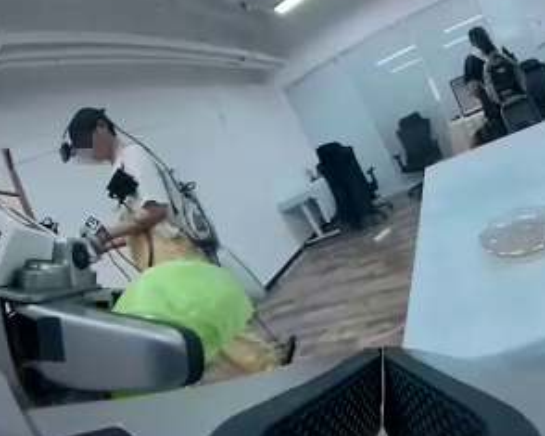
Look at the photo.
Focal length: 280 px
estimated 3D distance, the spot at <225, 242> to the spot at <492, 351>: 2.9 m
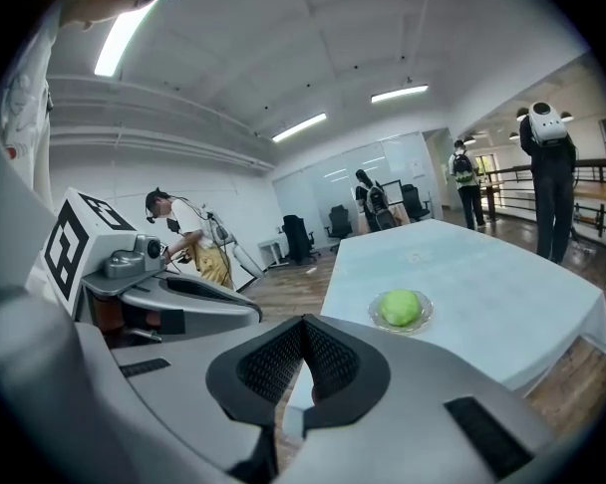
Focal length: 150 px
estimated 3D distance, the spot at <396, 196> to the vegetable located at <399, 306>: 3.0 m
